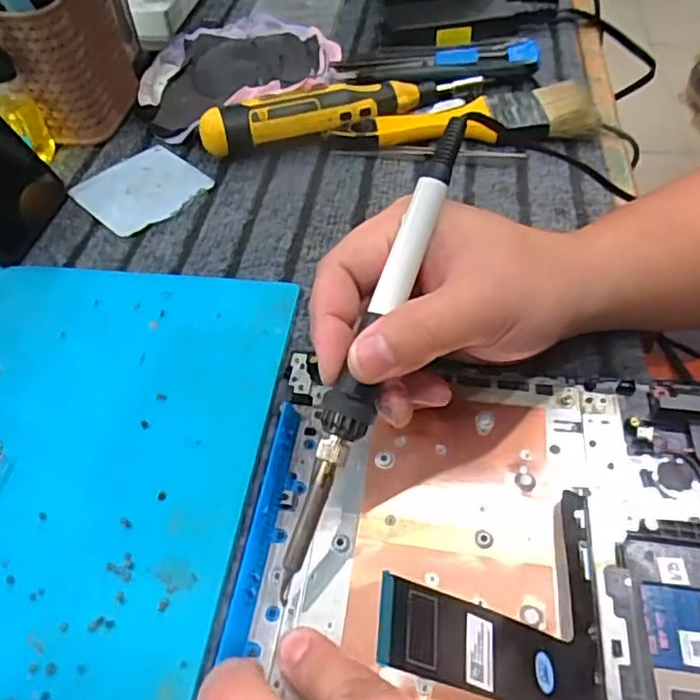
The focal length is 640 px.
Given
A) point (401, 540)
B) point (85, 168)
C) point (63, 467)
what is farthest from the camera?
point (85, 168)

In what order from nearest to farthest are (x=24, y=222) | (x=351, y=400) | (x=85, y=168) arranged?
(x=351, y=400), (x=24, y=222), (x=85, y=168)

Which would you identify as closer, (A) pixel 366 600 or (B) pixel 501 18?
(A) pixel 366 600

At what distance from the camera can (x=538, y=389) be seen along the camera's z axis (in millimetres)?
320

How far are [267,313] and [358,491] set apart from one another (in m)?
0.119

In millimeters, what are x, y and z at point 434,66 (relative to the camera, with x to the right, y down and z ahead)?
(68, -227, 489)

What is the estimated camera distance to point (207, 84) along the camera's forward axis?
1.666 ft

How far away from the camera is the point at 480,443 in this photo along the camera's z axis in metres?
0.304

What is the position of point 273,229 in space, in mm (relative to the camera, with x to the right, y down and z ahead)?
(-50, -80, 411)

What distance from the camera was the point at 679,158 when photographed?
1.721 metres

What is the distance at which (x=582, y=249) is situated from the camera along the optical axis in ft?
0.961

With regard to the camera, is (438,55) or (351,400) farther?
(438,55)

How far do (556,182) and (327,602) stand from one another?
0.995 feet

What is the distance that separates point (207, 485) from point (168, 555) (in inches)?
1.31

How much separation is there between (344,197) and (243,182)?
0.246 ft

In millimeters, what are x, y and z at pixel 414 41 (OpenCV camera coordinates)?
(54, -256, 505)

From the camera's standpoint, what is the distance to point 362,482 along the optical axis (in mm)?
296

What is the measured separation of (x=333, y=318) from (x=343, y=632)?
0.120m

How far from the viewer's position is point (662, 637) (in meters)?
0.255

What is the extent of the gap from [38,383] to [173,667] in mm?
163

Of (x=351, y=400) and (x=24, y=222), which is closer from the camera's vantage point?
(x=351, y=400)

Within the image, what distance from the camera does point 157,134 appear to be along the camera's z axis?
48.1 cm

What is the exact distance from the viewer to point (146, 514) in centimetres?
29.4
